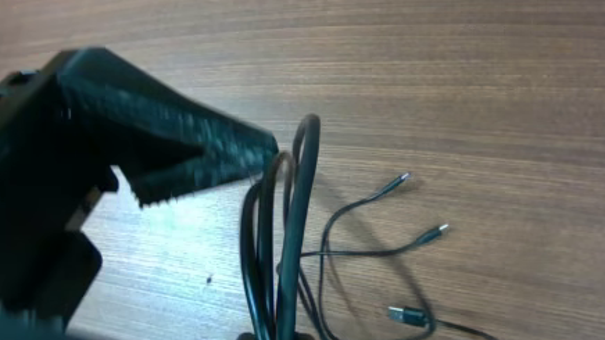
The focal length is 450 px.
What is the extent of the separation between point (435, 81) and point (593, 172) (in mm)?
150

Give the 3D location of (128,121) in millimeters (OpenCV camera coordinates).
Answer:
(-61, -17, 155)

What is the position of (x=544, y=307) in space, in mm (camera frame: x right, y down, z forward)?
(180, 102, 339)

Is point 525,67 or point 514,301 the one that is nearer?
point 514,301

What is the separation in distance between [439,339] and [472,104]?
0.204 m

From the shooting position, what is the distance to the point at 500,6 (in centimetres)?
43.7

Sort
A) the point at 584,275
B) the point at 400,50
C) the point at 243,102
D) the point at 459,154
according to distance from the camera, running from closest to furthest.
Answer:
the point at 584,275
the point at 459,154
the point at 400,50
the point at 243,102

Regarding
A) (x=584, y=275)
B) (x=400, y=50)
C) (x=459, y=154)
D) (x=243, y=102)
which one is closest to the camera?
(x=584, y=275)

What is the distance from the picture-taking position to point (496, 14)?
0.435 m

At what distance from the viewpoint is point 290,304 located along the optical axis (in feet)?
0.292

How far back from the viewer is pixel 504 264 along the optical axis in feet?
1.170

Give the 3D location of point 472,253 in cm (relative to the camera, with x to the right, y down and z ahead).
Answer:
(13.6, 6.7, 36.6)

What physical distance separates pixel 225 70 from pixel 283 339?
1.496 ft

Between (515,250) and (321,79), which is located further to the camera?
(321,79)

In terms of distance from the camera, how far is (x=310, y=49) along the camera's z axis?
0.484m

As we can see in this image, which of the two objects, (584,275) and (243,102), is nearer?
(584,275)

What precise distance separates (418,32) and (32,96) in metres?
0.384

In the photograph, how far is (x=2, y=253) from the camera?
141mm

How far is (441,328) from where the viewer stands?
35.3 centimetres

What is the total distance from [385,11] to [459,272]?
271mm

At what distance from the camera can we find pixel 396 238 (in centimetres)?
38.8

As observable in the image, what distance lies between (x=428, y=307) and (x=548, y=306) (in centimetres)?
8.6

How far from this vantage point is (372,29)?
0.469 metres
